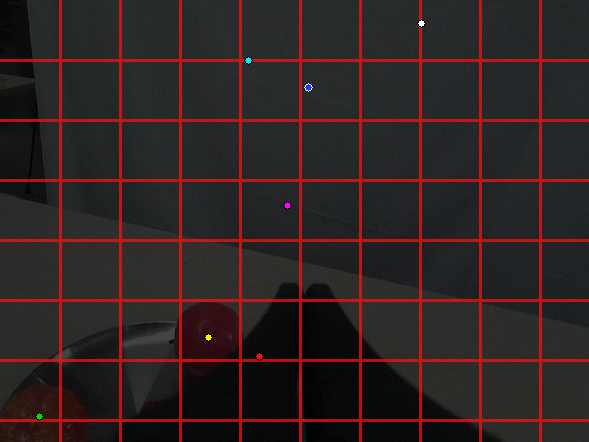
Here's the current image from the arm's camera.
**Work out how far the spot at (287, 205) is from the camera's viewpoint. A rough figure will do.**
Approximately 1.10 metres.

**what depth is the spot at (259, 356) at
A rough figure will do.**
Approximately 0.08 metres.

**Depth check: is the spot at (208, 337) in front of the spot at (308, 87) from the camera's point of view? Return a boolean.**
True

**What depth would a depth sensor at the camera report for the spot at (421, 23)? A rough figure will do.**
Approximately 0.86 metres.

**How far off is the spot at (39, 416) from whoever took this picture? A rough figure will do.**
Approximately 0.40 metres.

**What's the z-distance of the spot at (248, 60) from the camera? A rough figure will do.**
Approximately 0.94 metres.

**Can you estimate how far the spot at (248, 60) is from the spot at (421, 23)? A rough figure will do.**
Approximately 0.35 metres.

